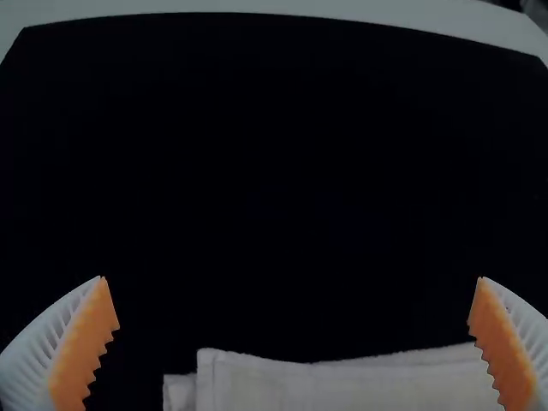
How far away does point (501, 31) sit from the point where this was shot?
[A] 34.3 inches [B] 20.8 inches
[A] 34.3 inches
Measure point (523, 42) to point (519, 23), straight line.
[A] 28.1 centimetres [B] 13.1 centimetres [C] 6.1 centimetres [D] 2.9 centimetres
[B] 13.1 centimetres
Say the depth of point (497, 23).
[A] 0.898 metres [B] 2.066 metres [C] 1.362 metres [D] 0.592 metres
[A] 0.898 metres
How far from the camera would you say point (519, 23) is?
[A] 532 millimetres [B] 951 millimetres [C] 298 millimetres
[B] 951 millimetres
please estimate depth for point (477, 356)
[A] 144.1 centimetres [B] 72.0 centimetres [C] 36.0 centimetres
[C] 36.0 centimetres
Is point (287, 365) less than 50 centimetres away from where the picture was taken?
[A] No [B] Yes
[B] Yes
